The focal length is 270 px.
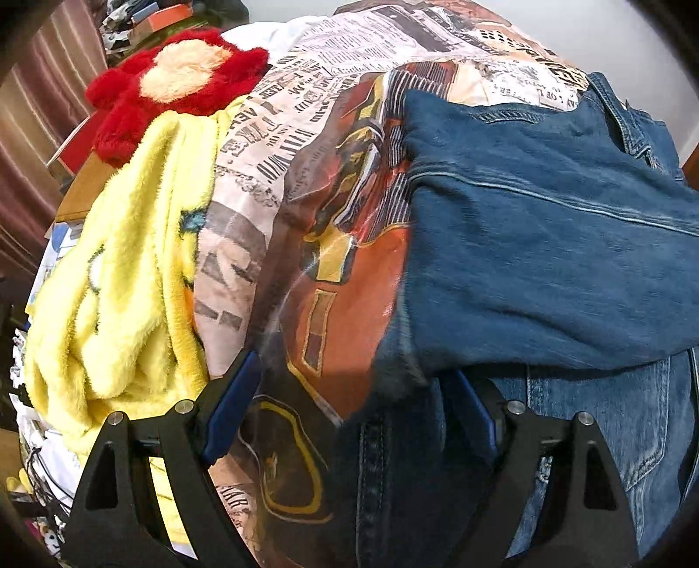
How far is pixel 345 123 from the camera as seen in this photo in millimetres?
165

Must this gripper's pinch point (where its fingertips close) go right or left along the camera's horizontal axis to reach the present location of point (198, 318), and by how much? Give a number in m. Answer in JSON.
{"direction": "left", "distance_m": 0.072}

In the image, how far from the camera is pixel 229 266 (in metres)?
0.121

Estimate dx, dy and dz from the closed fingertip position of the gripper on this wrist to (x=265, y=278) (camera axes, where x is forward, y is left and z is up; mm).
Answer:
(5, 44, 36)

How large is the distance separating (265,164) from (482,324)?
14.1cm

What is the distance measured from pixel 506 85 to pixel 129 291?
0.324 meters

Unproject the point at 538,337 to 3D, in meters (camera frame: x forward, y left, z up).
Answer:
(0.082, -0.071, -0.021)

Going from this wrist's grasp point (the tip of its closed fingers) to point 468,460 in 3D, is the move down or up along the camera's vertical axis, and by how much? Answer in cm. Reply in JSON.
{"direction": "down", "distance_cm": 3.2}

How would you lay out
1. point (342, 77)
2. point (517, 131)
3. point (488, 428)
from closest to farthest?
point (488, 428) → point (517, 131) → point (342, 77)

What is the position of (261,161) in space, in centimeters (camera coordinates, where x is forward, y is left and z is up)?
(14.3, 5.4, 7.2)

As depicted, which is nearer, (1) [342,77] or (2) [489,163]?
(2) [489,163]

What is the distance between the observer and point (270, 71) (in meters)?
0.197

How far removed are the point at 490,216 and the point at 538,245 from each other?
2.6 cm

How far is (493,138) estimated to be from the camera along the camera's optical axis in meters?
0.133

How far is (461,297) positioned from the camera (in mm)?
98

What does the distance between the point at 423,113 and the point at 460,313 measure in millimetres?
141

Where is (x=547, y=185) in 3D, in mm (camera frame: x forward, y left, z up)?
(110, -107, 52)

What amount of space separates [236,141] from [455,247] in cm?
14.3

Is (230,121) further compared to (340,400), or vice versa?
(230,121)

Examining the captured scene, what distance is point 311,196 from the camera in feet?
0.489

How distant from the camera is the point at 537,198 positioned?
0.107 meters

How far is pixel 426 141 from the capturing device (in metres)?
0.144

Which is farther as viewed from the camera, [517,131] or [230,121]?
[230,121]

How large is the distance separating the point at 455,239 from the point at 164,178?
0.154 m

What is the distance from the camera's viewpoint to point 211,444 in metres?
0.059

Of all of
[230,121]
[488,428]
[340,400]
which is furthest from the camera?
[230,121]

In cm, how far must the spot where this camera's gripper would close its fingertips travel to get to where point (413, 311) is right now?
4.3
